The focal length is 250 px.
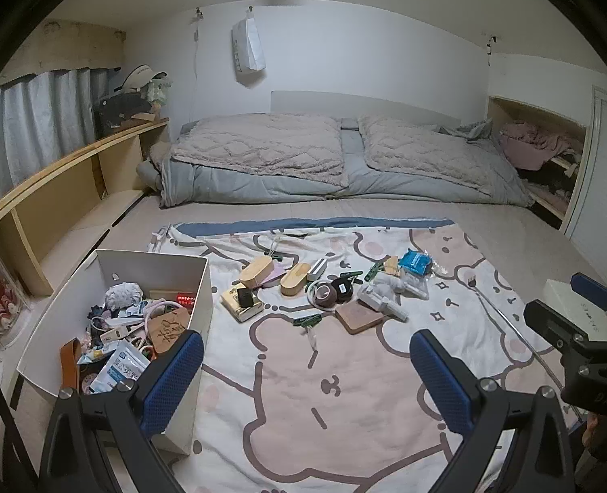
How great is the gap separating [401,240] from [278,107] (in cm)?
92.1

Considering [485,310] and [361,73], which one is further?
[361,73]

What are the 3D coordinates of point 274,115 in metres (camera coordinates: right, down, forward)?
(-0.135, -0.621, 1.052)

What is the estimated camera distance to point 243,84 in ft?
3.381

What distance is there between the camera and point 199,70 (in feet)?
3.102

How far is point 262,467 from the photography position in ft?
0.688

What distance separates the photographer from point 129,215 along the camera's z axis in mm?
760

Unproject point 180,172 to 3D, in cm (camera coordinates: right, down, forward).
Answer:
(-44.2, -27.2, 79.0)

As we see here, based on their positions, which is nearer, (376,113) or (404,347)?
(404,347)

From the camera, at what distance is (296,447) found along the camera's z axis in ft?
0.782

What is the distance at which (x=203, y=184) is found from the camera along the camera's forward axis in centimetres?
82.4

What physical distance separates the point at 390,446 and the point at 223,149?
0.968 meters

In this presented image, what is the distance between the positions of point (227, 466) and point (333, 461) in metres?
0.134

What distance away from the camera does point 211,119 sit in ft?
3.302

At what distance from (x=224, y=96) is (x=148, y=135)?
459 mm

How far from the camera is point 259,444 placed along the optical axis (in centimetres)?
23.9

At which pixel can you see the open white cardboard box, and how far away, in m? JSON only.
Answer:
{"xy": [198, 300], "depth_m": 0.333}

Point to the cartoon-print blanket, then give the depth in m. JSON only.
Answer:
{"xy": [347, 409], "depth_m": 0.287}

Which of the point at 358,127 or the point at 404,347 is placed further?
the point at 358,127
